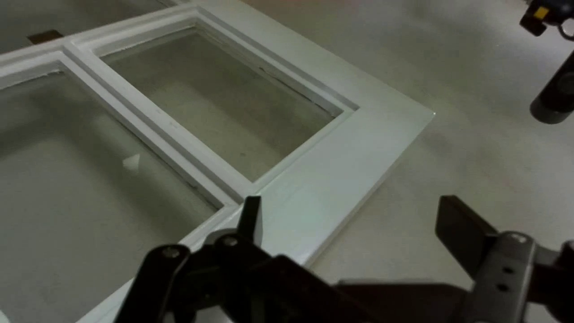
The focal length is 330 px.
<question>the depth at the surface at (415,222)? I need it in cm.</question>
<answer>32.3 cm.</answer>
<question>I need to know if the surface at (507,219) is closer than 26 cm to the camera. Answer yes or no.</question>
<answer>No.</answer>
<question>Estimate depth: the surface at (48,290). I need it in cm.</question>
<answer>21.7 cm.</answer>
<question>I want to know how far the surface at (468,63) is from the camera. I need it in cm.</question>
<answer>53.7 cm.</answer>
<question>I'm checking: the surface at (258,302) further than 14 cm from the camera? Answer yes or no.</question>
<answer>No.</answer>
